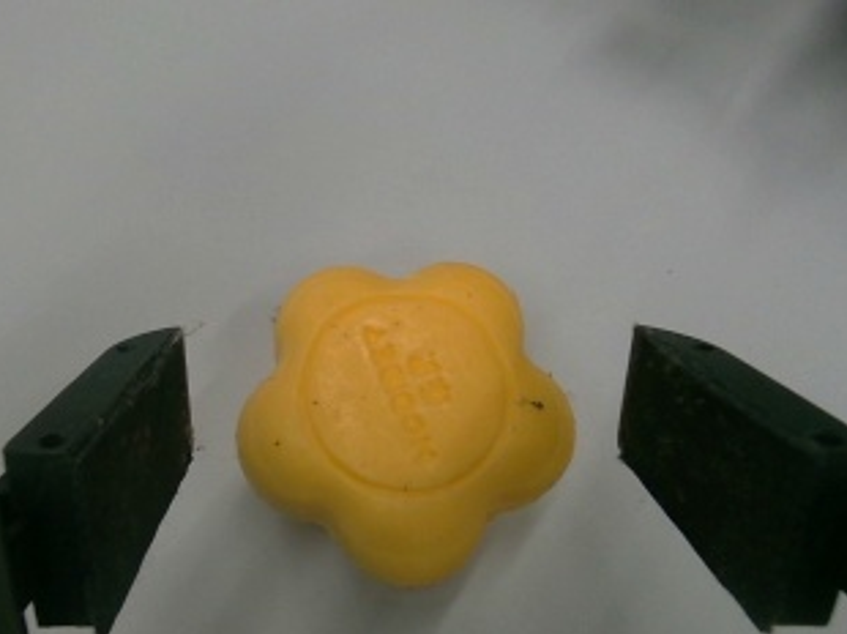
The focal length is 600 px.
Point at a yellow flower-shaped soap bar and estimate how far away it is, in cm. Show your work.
Pixel: (405, 422)
Edge pixels: (279, 315), (534, 498)
Size in pixels = sqrt((534 - 279)**2 + (498 - 315)**2) = 314 px
Physical size ~ 6.0 cm
Distance from the camera = focal length * physical size / size in pixels = 600 * 6.0 / 314 = 11.5 cm
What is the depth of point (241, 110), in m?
0.18
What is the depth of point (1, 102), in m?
0.18
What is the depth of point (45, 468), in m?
0.06
